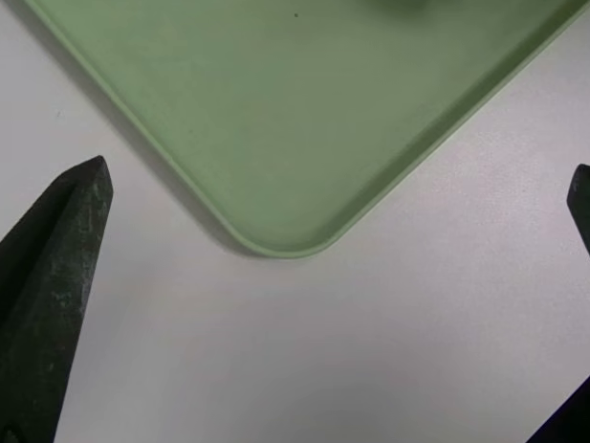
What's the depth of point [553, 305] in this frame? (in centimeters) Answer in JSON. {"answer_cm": 30.4}
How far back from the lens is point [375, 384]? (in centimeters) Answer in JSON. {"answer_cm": 28.9}
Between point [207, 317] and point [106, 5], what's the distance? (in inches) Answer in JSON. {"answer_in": 5.6}
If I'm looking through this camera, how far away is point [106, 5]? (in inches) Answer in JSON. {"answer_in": 10.4}
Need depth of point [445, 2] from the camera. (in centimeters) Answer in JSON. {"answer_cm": 29.1}
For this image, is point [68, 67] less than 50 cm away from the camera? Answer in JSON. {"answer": true}
